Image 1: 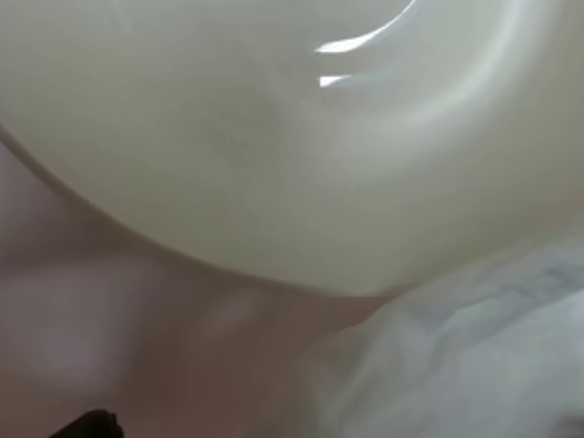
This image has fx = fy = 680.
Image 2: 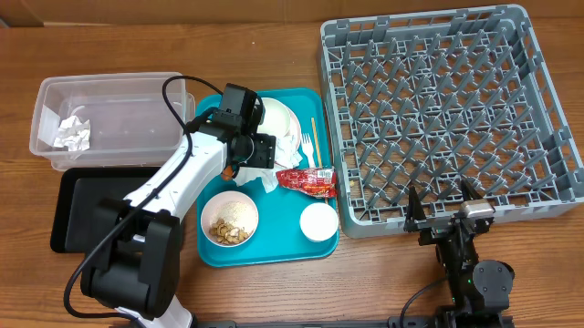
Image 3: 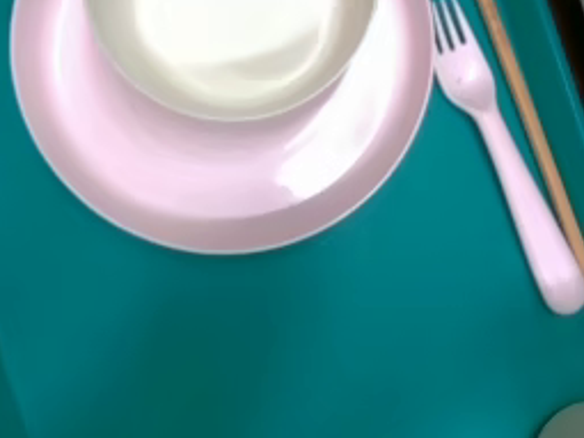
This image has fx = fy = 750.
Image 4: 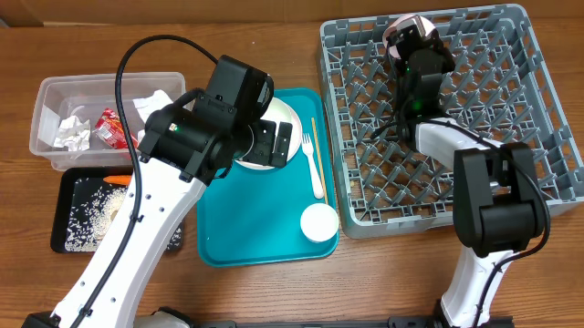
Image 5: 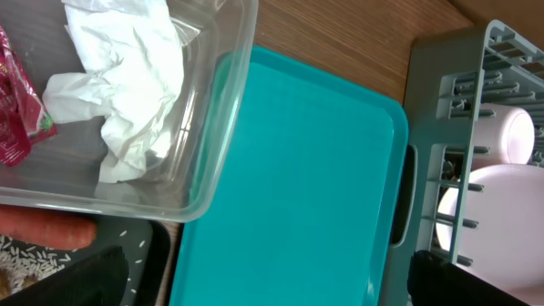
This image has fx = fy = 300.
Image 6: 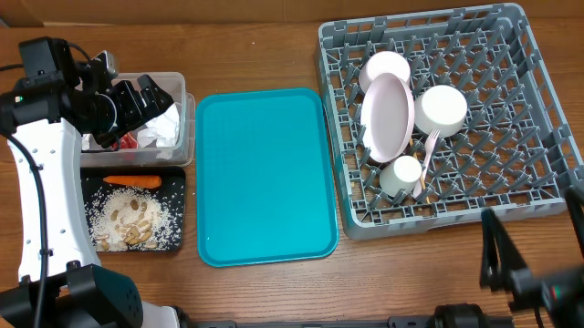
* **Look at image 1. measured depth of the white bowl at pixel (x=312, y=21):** 13.0 centimeters
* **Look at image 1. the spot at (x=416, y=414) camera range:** 8.4 centimeters
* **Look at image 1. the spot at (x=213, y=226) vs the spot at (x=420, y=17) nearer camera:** The spot at (x=213, y=226)
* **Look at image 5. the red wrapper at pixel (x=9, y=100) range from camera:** 21.3 centimeters
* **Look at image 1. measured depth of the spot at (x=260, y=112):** 13.2 centimeters
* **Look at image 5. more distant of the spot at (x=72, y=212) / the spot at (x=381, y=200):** The spot at (x=381, y=200)
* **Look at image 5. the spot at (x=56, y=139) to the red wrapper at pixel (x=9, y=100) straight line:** 4.4 centimeters
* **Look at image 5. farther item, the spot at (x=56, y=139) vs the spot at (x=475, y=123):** The spot at (x=475, y=123)
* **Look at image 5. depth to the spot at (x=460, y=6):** 50.9 centimeters
